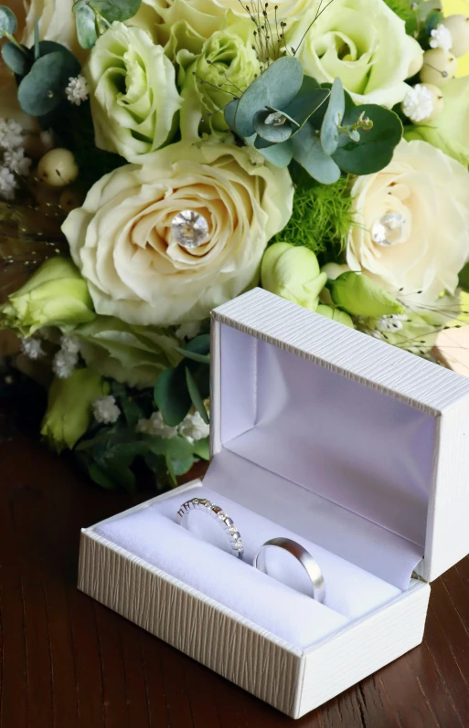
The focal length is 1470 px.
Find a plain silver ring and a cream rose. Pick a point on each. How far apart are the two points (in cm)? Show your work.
Plain silver ring: pixel (300, 557), depth ~ 42.4 cm
Cream rose: pixel (150, 243), depth ~ 47.9 cm
Gap across the image ~ 10.6 cm
Depth gap = 47.9 - 42.4 = 5.5 cm
Straight-line distance = sqrt(gap across the image**2 + depth gap**2) = sqrt(10.6**2 + 5.5**2) = 11.9 cm
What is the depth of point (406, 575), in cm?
42.8
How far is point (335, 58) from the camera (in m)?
0.474
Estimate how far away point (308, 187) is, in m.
0.489
